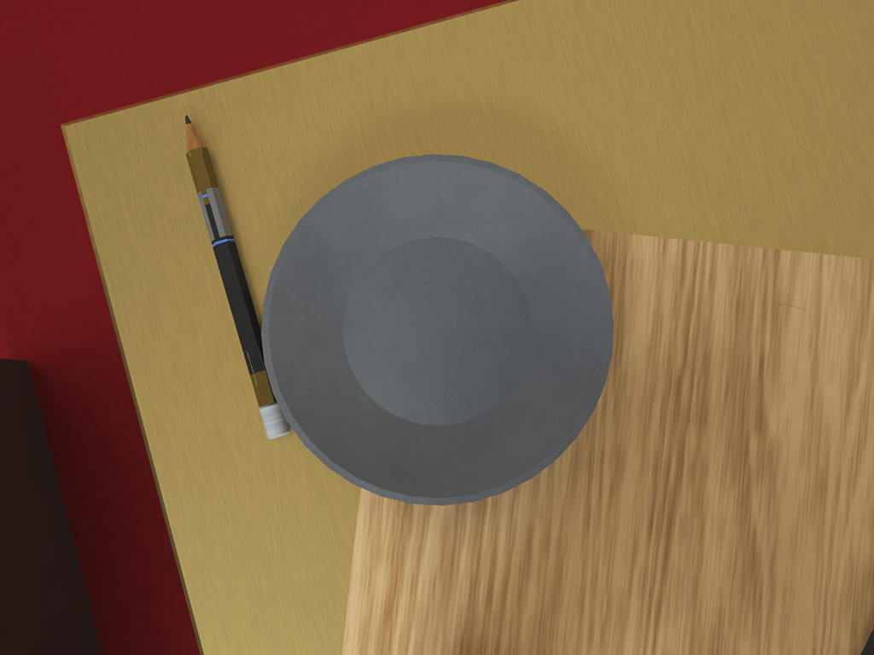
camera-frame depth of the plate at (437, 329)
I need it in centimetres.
48.1 centimeters
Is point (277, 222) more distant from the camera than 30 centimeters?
yes
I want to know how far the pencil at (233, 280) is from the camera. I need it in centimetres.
47.8 centimeters
